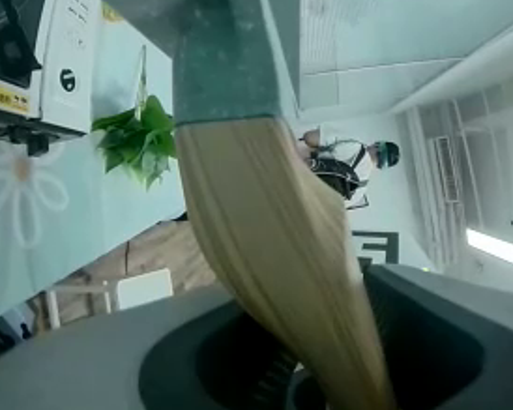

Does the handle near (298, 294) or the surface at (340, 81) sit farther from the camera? the surface at (340, 81)
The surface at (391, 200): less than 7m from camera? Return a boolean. true
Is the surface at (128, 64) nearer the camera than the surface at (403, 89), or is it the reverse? the surface at (128, 64)
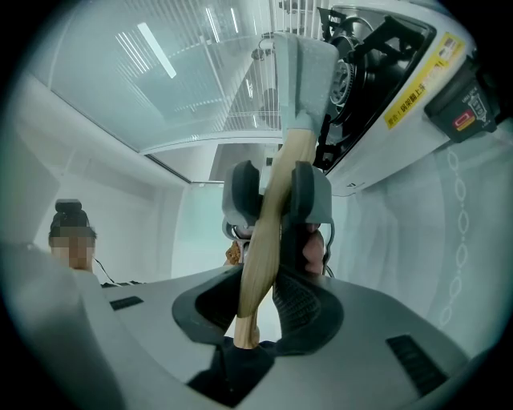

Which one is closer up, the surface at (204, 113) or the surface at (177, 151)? the surface at (204, 113)
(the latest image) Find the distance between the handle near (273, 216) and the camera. 0.10m
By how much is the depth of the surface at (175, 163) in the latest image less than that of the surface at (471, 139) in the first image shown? 1.42m
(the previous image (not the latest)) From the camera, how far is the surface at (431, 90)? 2.31m
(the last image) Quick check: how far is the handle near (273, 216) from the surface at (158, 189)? 2.79m
